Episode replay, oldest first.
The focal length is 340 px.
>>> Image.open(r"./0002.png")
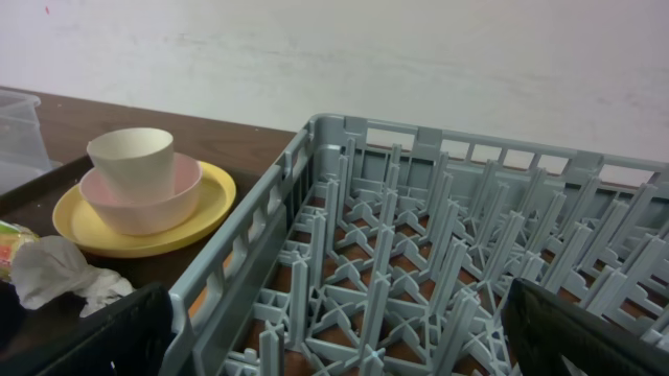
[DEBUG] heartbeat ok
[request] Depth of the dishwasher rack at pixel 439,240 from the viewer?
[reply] That's 31 cm.
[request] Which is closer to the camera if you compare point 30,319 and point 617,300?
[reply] Should be point 30,319.
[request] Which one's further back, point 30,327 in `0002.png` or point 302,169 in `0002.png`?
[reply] It would be point 302,169 in `0002.png`.
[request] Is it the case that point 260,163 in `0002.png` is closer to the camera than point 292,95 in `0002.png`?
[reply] yes
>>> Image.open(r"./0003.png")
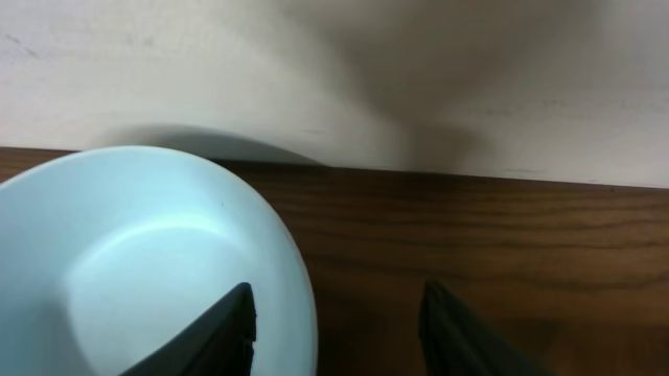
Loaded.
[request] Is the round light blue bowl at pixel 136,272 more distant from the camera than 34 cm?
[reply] no
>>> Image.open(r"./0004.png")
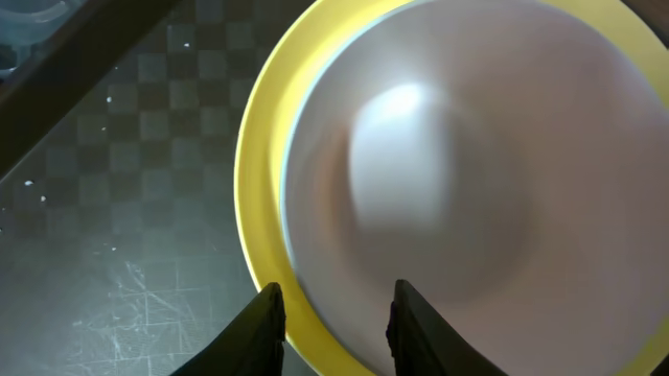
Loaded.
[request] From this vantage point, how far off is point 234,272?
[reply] Roughly 14 cm from the viewpoint.
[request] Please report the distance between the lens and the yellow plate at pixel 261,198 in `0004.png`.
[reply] Approximately 12 cm.
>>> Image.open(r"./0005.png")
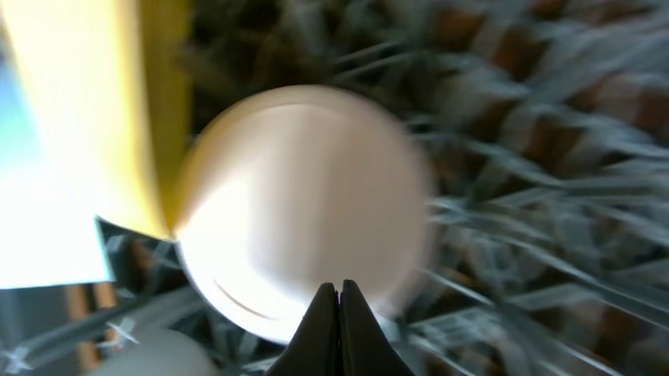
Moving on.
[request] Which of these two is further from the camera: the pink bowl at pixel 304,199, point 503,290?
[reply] It would be point 503,290.
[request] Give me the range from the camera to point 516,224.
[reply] Somewhere near 19 cm.
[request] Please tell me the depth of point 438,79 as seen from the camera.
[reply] I'd estimate 20 cm.
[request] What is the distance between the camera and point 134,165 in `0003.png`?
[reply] Depth: 13 cm.
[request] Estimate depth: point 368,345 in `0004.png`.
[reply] 12 cm.
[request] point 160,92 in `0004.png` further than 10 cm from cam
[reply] yes
